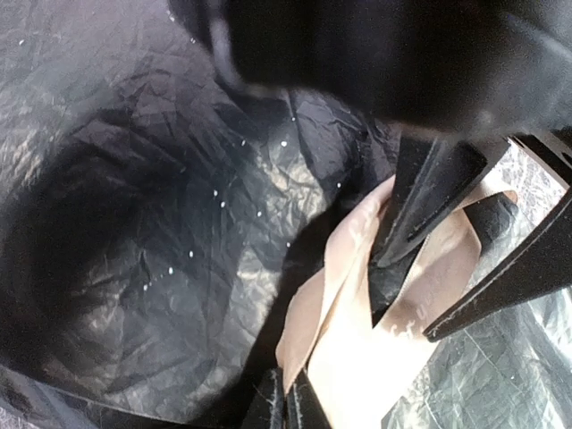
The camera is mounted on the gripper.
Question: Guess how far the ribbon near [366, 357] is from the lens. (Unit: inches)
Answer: About 4.0 in from the camera.

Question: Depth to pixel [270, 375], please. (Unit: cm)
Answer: It's roughly 8.3 cm from the lens.

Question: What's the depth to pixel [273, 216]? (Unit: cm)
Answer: I'd say 11.1 cm.

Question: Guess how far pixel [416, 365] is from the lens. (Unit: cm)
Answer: Depth: 11.2 cm.

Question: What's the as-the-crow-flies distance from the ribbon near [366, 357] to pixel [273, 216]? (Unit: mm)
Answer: It's about 63 mm.

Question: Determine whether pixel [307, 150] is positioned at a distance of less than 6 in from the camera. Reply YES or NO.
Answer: YES

